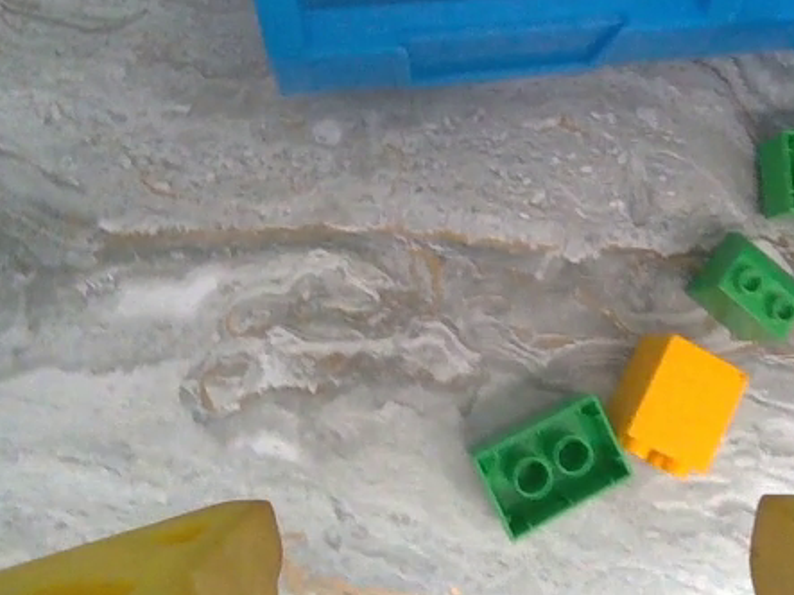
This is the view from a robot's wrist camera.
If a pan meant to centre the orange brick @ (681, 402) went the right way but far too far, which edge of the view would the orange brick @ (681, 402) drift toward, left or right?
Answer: Left
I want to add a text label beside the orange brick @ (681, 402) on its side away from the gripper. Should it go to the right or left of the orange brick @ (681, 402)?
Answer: Right
